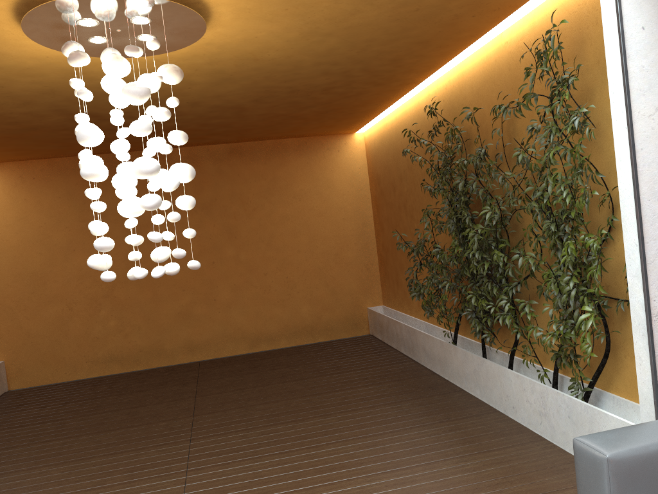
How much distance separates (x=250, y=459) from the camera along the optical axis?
424 cm

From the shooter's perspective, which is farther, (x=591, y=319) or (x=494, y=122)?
(x=494, y=122)

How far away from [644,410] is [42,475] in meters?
4.24

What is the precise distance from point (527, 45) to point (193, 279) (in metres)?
5.49

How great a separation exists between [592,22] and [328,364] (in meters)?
4.73

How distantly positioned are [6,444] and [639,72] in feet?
19.1

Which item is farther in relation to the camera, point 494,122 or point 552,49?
point 494,122

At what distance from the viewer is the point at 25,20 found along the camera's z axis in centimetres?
301

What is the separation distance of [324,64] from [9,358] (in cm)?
588

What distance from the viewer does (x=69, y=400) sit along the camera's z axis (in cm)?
661

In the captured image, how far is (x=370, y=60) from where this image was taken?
4764mm

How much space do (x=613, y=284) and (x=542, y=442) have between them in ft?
4.06

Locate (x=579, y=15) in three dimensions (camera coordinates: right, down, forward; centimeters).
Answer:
(154, -142, 350)

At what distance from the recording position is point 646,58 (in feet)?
9.44

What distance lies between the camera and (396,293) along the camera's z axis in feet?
25.7

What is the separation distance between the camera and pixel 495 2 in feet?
12.3

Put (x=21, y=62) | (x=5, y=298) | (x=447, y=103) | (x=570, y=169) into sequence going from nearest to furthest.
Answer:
(x=570, y=169) < (x=21, y=62) < (x=447, y=103) < (x=5, y=298)

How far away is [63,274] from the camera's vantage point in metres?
7.68

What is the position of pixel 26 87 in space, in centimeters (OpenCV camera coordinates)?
(-233, -123, 439)

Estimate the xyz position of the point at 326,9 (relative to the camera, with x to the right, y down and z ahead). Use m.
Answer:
(-0.01, -1.47, 3.53)

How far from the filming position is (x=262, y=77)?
4.89 m

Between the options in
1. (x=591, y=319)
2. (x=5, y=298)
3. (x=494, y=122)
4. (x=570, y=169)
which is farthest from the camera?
(x=5, y=298)

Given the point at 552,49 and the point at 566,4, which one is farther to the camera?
the point at 566,4
